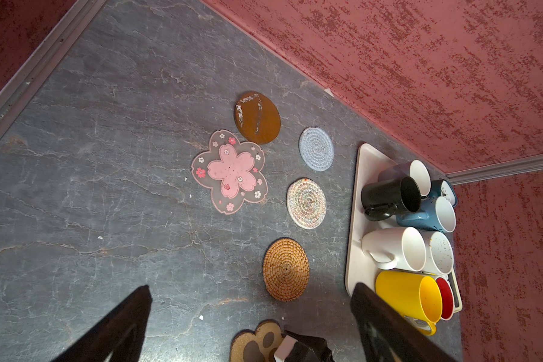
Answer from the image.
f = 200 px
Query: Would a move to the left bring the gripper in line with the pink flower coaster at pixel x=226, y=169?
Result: Yes
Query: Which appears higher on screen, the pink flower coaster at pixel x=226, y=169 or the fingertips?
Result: In the picture, the pink flower coaster at pixel x=226, y=169 appears higher than the fingertips.
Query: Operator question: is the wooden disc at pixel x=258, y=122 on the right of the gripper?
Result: Yes
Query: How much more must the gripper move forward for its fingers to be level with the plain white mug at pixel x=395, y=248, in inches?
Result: 9.7 in from the fingertips.
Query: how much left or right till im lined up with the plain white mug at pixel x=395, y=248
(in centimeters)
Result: I'd say 29.5 cm to the right.
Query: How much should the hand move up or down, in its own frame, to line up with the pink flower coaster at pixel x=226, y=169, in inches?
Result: You'd move 2.8 in down.
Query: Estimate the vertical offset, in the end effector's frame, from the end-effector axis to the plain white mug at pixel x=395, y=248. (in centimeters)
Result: Move the gripper 21.3 cm down.
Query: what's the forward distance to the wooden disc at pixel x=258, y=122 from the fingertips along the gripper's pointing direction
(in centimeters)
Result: The wooden disc at pixel x=258, y=122 is 38.1 cm ahead.
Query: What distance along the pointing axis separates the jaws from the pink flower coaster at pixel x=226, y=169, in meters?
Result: 0.299 m forward.
